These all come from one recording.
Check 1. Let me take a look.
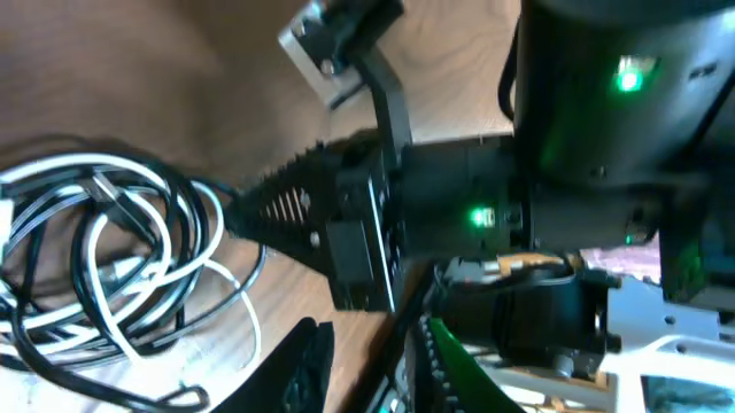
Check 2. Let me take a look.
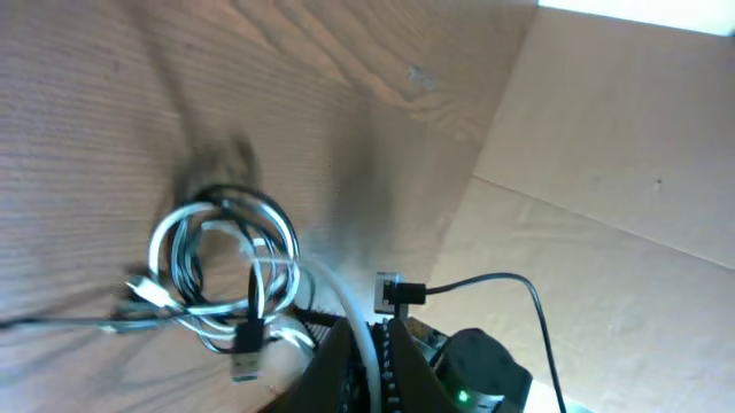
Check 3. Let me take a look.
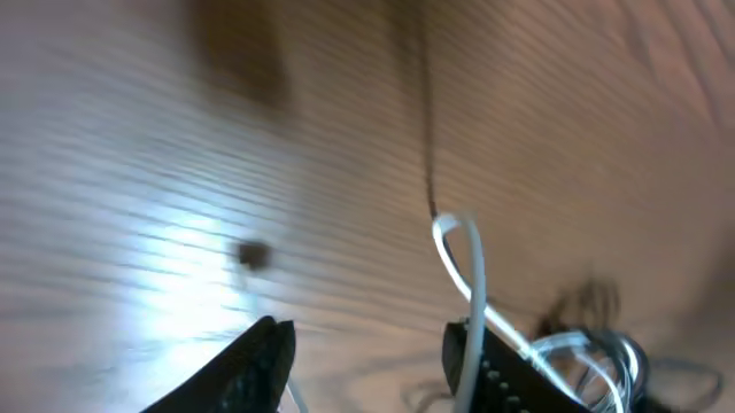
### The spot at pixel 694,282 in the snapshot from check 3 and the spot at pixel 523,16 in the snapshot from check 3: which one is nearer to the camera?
The spot at pixel 523,16 in the snapshot from check 3

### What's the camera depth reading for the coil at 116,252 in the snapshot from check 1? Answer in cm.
18.4cm

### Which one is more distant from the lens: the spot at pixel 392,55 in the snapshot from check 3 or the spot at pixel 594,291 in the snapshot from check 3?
The spot at pixel 594,291 in the snapshot from check 3

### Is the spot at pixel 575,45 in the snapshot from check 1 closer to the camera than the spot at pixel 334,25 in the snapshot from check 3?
Yes

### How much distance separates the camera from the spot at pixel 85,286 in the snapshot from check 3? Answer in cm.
13.7cm

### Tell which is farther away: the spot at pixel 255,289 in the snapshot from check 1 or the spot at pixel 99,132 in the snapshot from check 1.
The spot at pixel 255,289 in the snapshot from check 1

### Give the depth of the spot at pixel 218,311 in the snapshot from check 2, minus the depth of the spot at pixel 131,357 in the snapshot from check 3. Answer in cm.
10.7cm

